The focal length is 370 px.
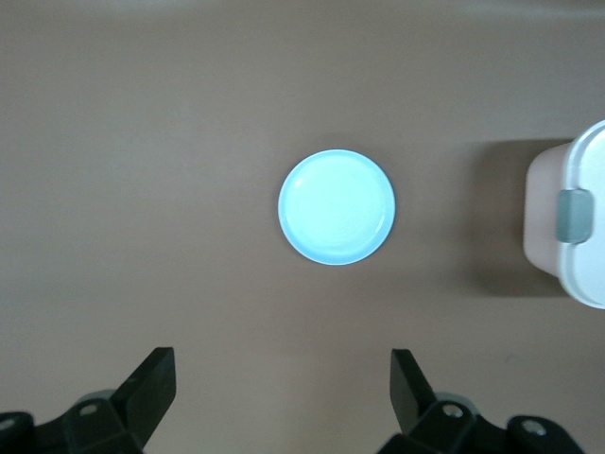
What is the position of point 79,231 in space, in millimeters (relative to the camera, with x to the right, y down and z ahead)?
(-390, 0, 629)

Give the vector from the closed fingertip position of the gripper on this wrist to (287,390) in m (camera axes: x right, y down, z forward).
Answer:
(-0.021, 0.219, 0.482)

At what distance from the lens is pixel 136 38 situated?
59.0cm

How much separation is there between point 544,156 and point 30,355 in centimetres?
92.3

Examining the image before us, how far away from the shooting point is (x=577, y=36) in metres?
0.56

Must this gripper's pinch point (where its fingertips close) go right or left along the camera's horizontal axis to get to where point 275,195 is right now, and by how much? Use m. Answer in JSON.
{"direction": "left", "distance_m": 0.039}

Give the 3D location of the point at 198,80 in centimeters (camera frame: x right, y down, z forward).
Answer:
(-17.3, -24.4, 59.3)

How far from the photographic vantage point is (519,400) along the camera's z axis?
632mm

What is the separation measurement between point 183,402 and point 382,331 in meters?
0.38

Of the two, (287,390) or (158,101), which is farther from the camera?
(287,390)

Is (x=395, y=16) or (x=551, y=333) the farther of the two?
(x=551, y=333)

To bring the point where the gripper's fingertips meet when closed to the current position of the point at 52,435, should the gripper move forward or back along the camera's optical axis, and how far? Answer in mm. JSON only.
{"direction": "back", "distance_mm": 63}

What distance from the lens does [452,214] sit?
0.60 meters

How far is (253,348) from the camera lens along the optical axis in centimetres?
64.0

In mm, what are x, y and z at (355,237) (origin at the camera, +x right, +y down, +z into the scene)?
(83, 11, 605)

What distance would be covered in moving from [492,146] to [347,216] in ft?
0.85

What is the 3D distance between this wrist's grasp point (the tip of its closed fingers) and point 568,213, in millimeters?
440

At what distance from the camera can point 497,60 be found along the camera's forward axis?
0.57 metres

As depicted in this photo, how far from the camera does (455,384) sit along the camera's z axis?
2.076ft

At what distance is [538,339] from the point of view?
2.030 feet

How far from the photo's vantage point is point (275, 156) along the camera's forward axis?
602 mm

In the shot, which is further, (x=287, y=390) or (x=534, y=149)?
(x=287, y=390)

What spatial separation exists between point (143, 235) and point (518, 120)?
2.124ft

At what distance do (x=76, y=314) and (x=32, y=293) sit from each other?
8.5cm

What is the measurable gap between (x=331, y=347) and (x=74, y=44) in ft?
2.17
